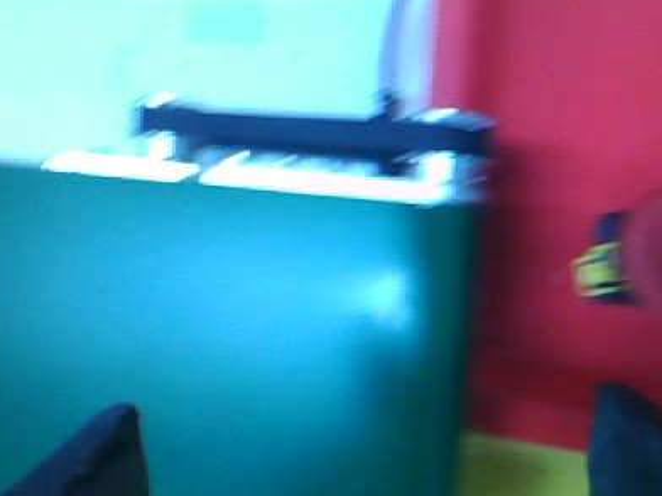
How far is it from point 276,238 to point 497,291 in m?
0.096

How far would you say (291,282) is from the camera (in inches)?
9.27

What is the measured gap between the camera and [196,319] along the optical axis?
0.787ft

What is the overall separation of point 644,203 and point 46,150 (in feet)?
0.731

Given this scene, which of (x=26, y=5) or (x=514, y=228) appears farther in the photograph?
(x=26, y=5)

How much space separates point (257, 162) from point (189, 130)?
0.094ft

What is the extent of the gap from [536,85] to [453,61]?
0.041 meters

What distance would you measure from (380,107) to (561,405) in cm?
12.0

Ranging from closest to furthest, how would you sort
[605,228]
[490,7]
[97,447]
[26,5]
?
[97,447] < [605,228] < [490,7] < [26,5]

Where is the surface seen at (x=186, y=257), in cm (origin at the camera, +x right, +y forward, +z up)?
(-4.1, 24.1, -0.3)

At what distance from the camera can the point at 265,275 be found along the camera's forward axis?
0.237m

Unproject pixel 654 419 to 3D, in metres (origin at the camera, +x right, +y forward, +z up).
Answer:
(0.040, 0.101, -0.021)

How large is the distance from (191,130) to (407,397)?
0.352 feet

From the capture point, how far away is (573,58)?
0.957 ft

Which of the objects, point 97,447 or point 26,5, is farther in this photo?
point 26,5

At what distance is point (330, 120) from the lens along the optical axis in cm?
24.3

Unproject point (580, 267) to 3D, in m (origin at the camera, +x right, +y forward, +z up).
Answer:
(0.087, 0.290, -0.007)

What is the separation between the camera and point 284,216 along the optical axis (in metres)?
0.236

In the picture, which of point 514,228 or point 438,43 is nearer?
point 438,43

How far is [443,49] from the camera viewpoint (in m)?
0.270

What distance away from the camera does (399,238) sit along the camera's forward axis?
0.231 meters

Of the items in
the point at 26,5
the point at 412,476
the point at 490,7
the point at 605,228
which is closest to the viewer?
the point at 412,476

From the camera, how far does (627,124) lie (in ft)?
0.946
